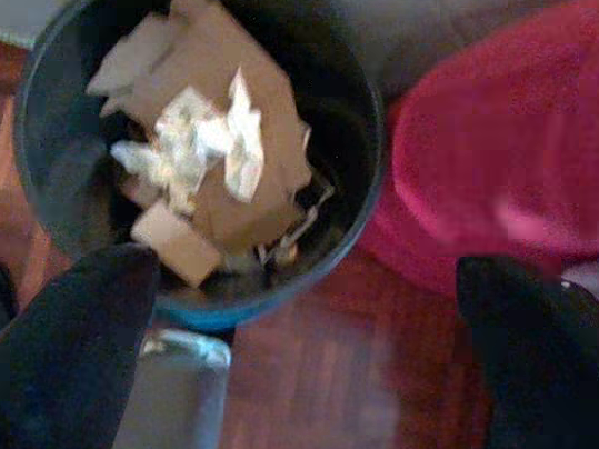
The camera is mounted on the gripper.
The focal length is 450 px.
Input: camera distance: pixel (452, 83) less than the bin at (40, 129)? Reply YES or NO.
Output: YES.
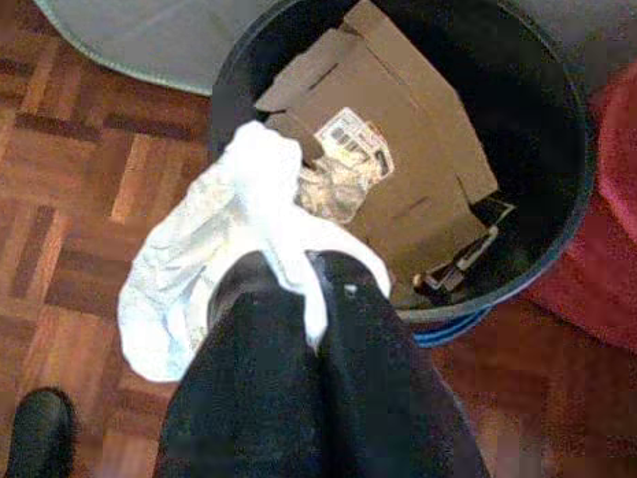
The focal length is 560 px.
Input: camera distance: the cardboard at (392, 141) less than the crumpled white paper at (211, 245)? Reply YES or NO.
Output: NO.
